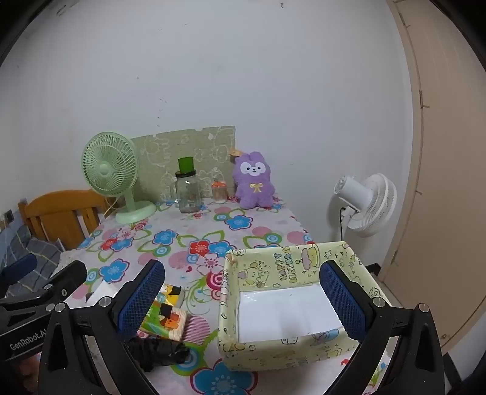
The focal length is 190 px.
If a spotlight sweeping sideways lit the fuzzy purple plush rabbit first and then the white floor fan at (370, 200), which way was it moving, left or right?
Right
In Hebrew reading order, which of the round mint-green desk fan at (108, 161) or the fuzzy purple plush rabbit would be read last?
The round mint-green desk fan
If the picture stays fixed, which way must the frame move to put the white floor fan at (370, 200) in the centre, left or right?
Right
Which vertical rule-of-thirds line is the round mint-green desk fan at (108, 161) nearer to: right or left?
Left
